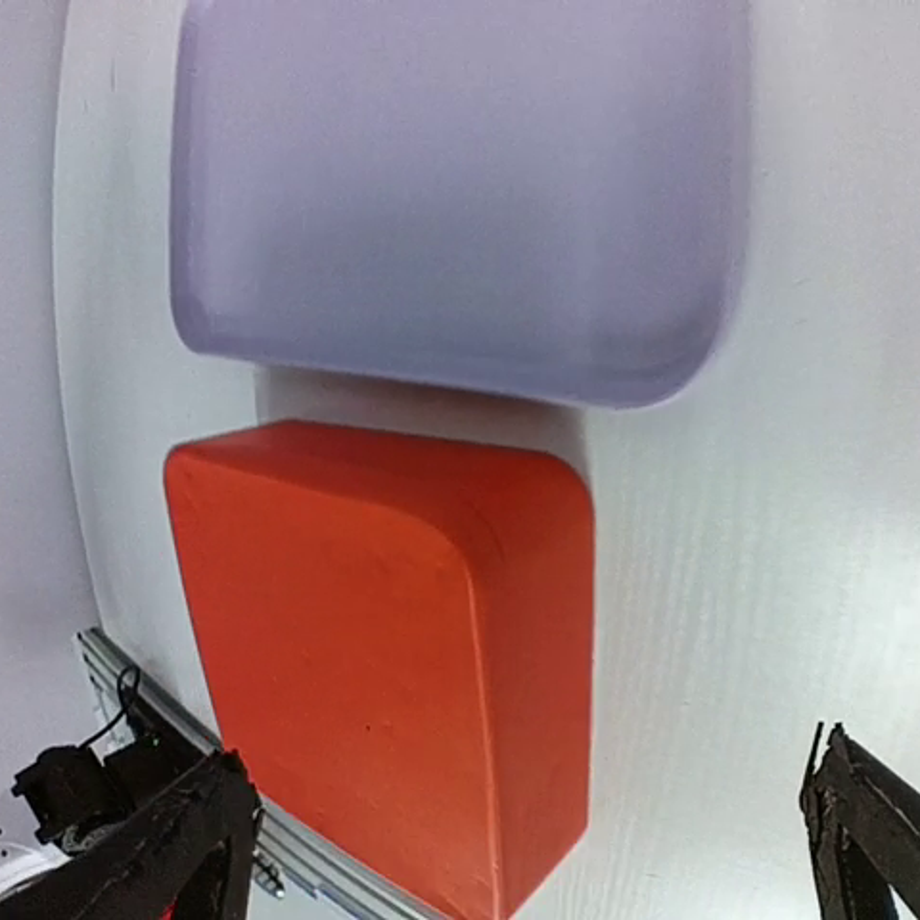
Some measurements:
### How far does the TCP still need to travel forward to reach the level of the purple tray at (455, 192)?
Approx. 17.1 cm.

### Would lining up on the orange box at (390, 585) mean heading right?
No.

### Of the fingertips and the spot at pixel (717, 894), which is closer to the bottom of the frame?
The spot at pixel (717, 894).

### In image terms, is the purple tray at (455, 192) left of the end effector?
Yes.

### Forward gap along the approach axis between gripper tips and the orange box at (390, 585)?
Approx. 8.8 cm.

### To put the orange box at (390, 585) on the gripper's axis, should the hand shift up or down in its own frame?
Down.

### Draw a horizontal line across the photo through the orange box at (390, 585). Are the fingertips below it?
Yes.

